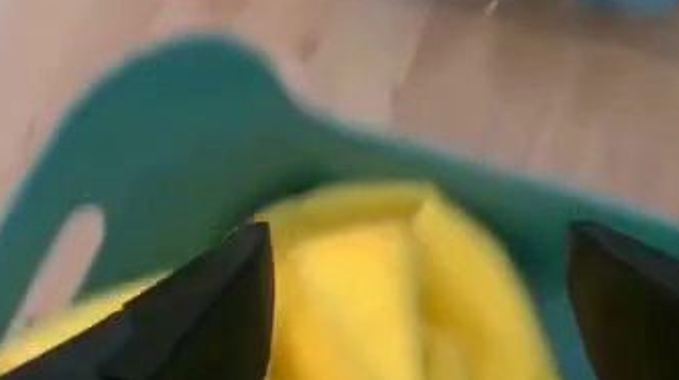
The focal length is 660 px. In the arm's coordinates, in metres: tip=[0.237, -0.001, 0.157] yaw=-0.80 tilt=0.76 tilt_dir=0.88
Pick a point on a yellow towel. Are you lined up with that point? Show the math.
Yellow towel: at (373, 324)
Where the gripper would land if it went straight down: (425, 336)
Offset right in the image ≈ -0.016 m
Offset up in the image ≈ 0.004 m
Image right, in the arm's axes = (cos(yaw), sin(yaw)) = (cos(-0.80), sin(-0.80)) = (0.697, -0.717)
Image up, in the arm's axes = (-sin(yaw), cos(yaw)) = (0.717, 0.697)
Move = offset right * image right + offset up * image up = -0.016 * (0.697, -0.717) + 0.004 * (0.717, 0.697) = (-0.008, 0.014) m
Goal = tip + move = (0.237, -0.001) + (-0.008, 0.014) = (0.229, 0.013) m
Distance to move = sqrt((-0.008)^2 + 0.014^2) = 0.016 m
Lined up (within 0.02 m)? 0.016 < 0.02, so yes
